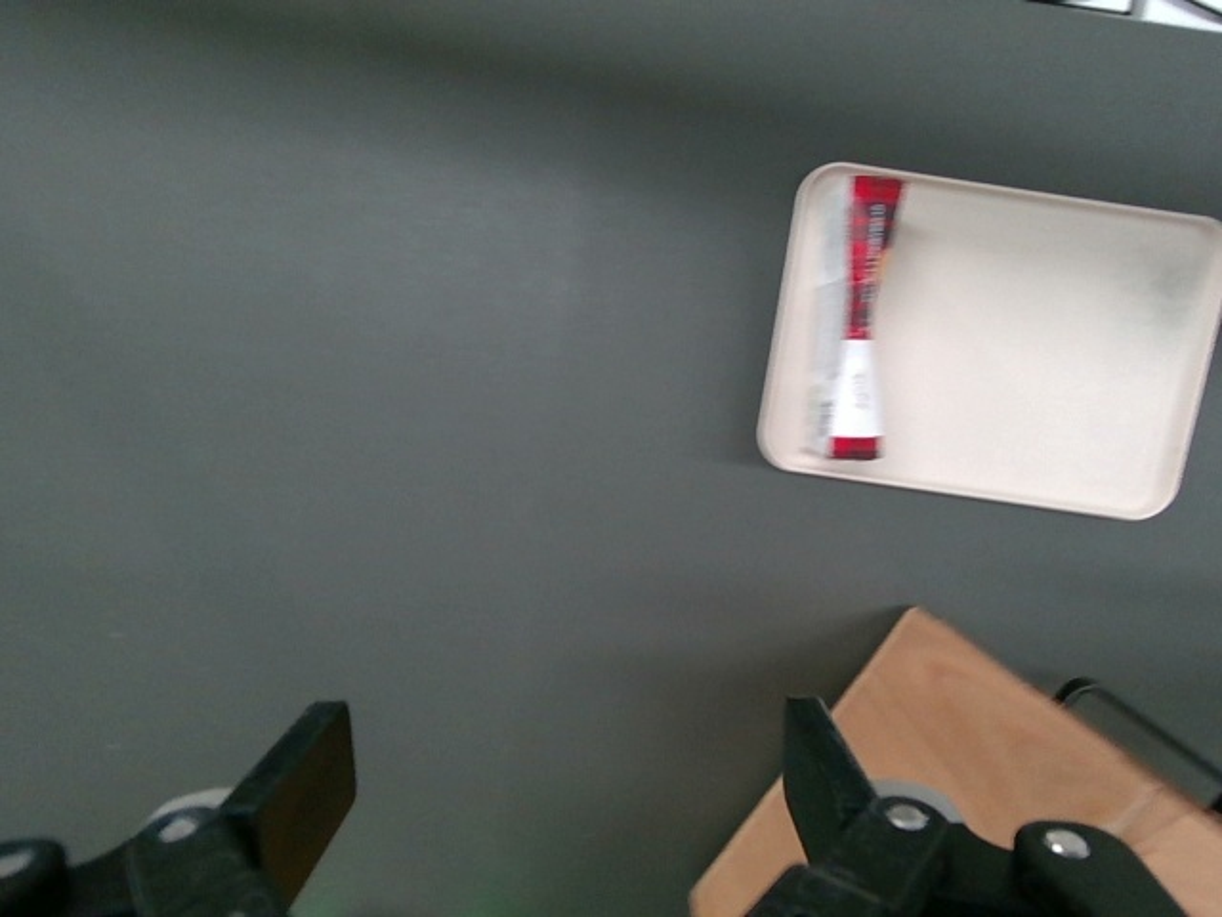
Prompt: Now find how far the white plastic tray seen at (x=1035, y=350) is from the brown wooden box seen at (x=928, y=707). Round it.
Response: ~0.33 m

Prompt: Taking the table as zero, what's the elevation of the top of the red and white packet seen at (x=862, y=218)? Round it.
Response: ~0.11 m

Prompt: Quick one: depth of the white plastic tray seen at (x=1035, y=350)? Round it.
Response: ~0.65 m

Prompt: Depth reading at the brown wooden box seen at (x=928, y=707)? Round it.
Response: ~0.57 m

